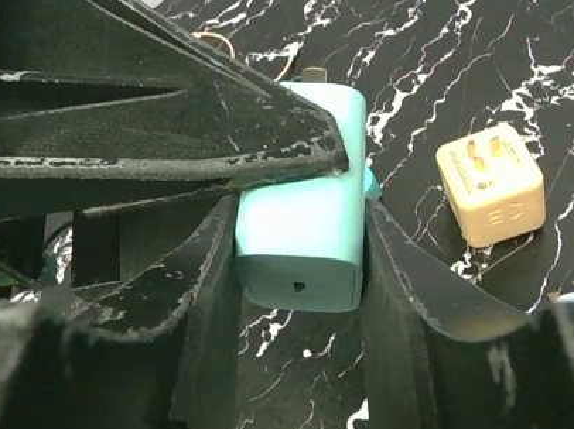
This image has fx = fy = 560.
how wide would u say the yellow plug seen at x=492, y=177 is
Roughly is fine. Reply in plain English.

A gripper closing on the yellow plug seen at x=492, y=177 needs an opening of about 59 millimetres.

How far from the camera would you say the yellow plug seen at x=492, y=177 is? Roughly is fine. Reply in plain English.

The yellow plug seen at x=492, y=177 lies at roughly 356 millimetres from the camera.

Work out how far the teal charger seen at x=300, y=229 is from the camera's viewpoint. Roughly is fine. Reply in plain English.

The distance from the camera to the teal charger seen at x=300, y=229 comes out to 113 millimetres.

